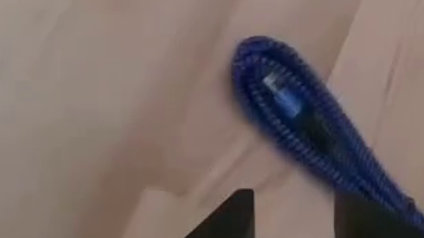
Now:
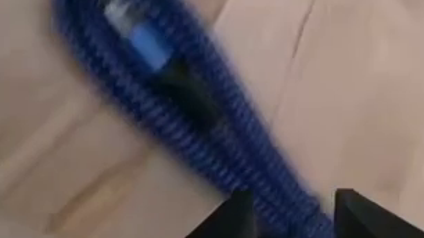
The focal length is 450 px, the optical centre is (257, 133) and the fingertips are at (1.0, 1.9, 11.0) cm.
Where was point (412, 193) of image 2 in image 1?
out of view
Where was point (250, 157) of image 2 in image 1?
[359, 169]
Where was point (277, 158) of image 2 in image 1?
[379, 170]
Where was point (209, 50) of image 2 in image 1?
[327, 99]
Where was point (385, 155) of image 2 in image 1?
out of view
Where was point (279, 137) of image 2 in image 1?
[379, 156]
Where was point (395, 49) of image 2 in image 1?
out of view
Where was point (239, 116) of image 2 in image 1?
[350, 141]
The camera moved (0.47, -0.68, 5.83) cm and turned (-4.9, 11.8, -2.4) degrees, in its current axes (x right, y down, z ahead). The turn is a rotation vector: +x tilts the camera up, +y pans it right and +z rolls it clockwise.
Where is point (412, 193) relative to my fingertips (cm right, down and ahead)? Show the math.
Same point in image 1: out of view, so can't triangulate
Depth by eye ~ 17.9 cm
Right of the camera = (x - centre x) * depth / focal length = (412 - 257) * 17.9 / 450 = 6.2 cm
Down from the camera = (y - centre y) * depth / focal length = (193 - 133) * 17.9 / 450 = 2.4 cm
Offset = (right, down, depth) - fingertips = (6.2, 2.4, 17.9) - (1.0, 1.9, 11.0) = (5.2, 0.5, 6.9) cm
Between the fingers? no
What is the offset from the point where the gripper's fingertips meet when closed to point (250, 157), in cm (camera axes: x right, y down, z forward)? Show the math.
Same point in image 1: (359, 169)
Lens distortion: small
With the camera's turn undone = (359, 169) rotated by (4.9, -11.8, 2.4) degrees = (264, 132)
Shift in y = 132 - 157 = -25 px
Pixels from centre = 132 - 133 = -1 px
Depth = (focal length * move down - pixels from centre * move ahead) / shift = (450 * (-0.68) - (-1) * 5.83) / (-25) = (-306 - (-5.83)) / (-25) = -300.17 / (-25) = 12.0 cm
Right of the camera = (x - centre x) * depth / focal length = (250 - 257) * 12.0 / 450 = -0.2 cm
Down from the camera = (y - centre y) * depth / focal length = (157 - 133) * 12.0 / 450 = 0.6 cm
Offset = (right, down, depth) - fingertips = (-0.2, 0.6, 12.0) - (1.0, 1.9, 11.0) = (-1.2, -1.3, 1.0) cm
Between the fingers? maybe
